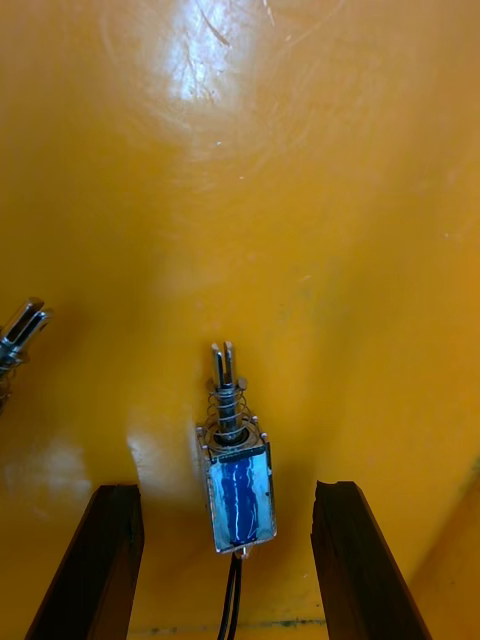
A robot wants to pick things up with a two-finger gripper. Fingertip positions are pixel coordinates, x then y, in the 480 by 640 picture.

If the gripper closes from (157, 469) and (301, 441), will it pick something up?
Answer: Yes

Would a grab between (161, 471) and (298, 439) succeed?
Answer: Yes

